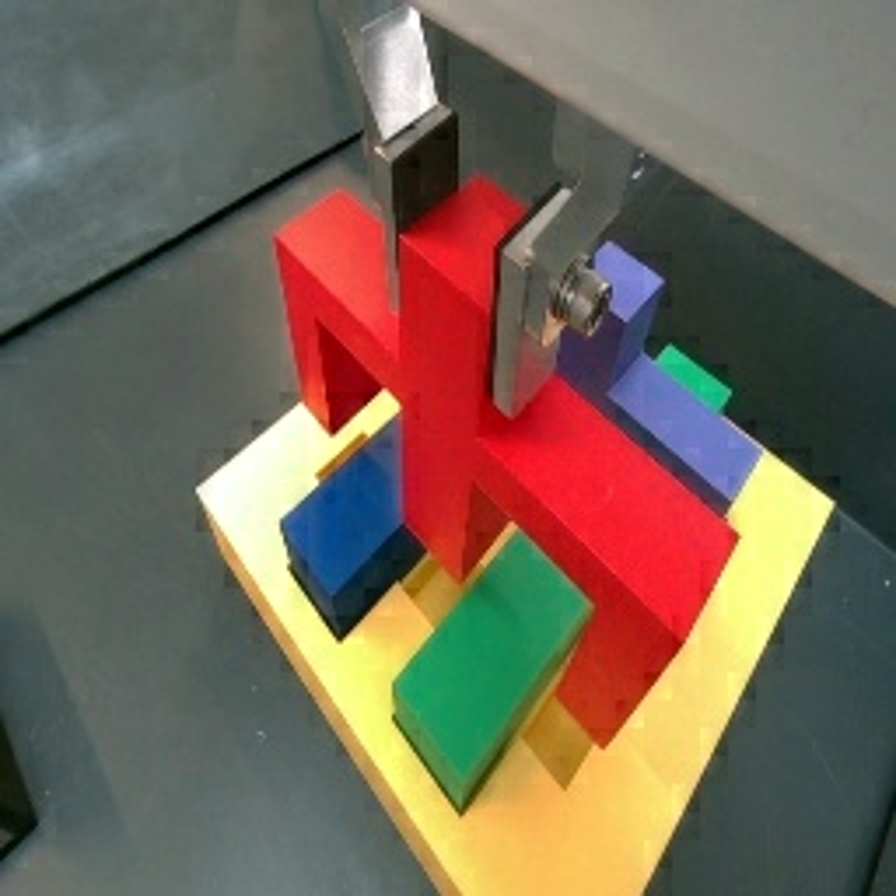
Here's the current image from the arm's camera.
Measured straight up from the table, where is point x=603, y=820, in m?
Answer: 0.054 m
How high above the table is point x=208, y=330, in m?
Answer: 0.000 m
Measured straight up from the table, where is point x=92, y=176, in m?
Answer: 0.043 m
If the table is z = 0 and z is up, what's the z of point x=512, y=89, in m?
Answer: 0.082 m
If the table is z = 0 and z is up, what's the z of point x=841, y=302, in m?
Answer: 0.081 m
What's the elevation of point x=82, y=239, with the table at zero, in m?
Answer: 0.024 m
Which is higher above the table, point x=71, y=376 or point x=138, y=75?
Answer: point x=138, y=75
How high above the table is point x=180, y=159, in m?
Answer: 0.034 m
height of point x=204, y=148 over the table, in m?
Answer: 0.033 m
